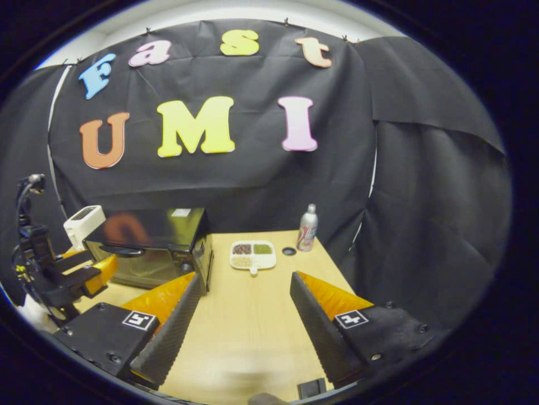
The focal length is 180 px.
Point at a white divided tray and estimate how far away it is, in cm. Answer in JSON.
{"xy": [244, 260], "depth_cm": 56.6}
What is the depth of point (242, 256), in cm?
59.2
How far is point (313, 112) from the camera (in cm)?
64.9
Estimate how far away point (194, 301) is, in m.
0.117
